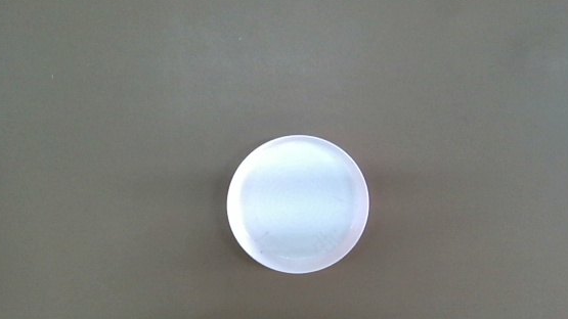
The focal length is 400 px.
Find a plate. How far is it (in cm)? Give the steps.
Location: (299, 191)
Edges: (248, 253), (347, 154)
Size in pixels = √((347 − 248)² + (253 − 154)²) = 140 px
Real size ≈ 18.5 cm
Depth = focal length × real size ÷ size in pixels = 400 × 18.5 ÷ 140 = 52.9 cm
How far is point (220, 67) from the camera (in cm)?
49.5
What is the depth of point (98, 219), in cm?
52.9
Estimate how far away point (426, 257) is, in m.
0.55
